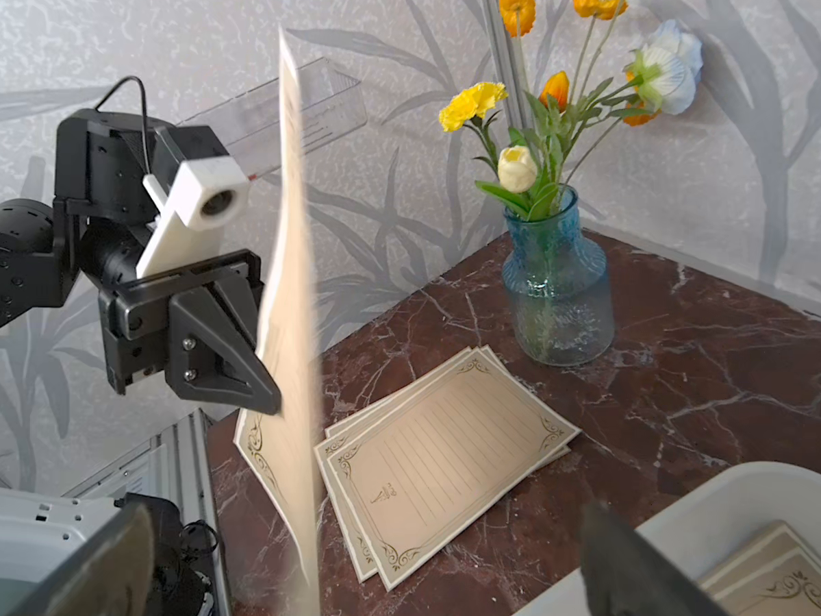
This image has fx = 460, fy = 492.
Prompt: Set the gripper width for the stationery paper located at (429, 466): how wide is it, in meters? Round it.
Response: 0.17 meters

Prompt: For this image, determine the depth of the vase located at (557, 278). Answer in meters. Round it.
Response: About 0.54 meters from the camera.

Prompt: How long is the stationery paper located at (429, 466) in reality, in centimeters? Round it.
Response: I'd put the stationery paper located at (429, 466) at 25 centimeters.

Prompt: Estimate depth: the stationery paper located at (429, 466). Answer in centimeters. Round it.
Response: Roughly 54 centimeters from the viewpoint.

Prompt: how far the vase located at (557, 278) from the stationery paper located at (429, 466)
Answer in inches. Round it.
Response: 10 inches

